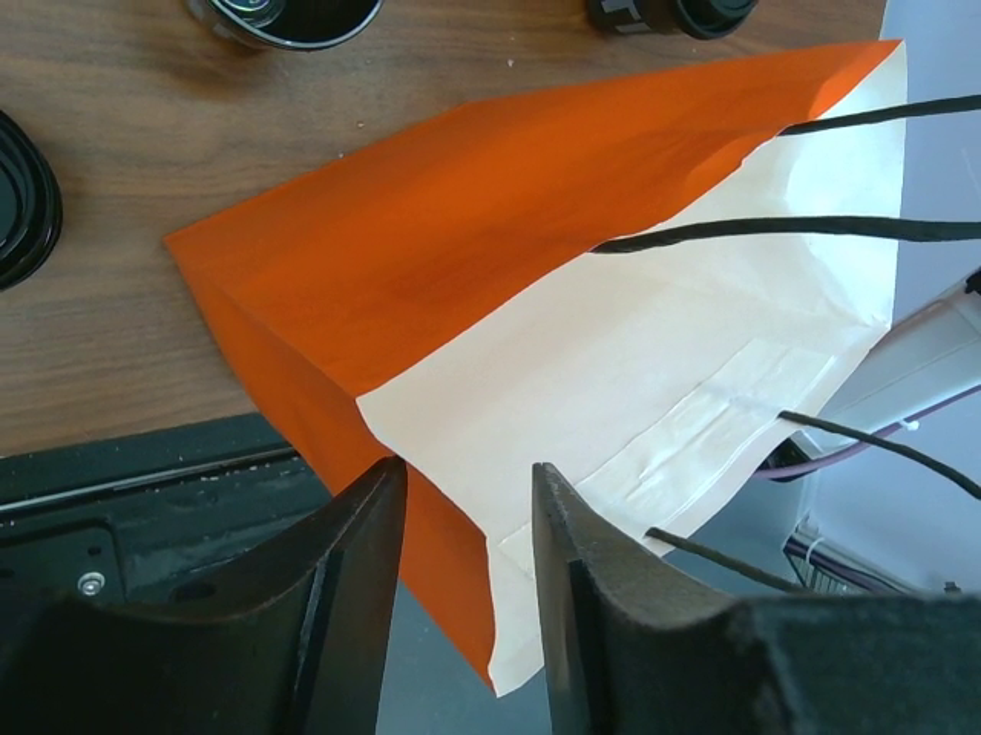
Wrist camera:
Prompt: How big is the sideways gap from the hand to the black lid at (x=28, y=187), and which way? Measure in centimetres.
Response: 19.5 left

Prompt: Forward gap along the gripper's pointing direction between gripper tips and the black lid at (x=28, y=187)? Measure in centimetres.
Response: 15.0

